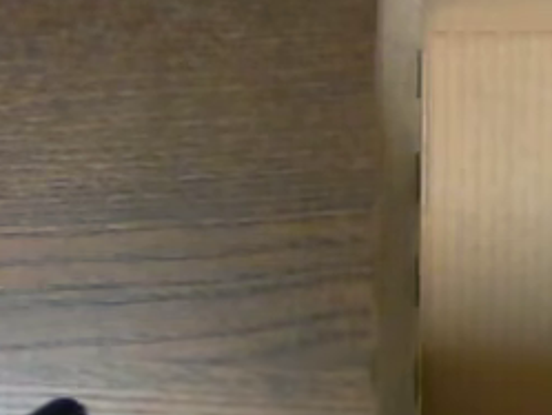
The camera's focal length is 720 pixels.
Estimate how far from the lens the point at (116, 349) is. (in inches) approximately 7.5 in
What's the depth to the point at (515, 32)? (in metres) approximately 0.160 m
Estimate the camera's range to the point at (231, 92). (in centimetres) approximately 17.8 cm
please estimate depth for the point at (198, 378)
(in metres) approximately 0.187 m
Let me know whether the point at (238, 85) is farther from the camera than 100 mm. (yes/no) yes
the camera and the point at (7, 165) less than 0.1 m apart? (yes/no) no
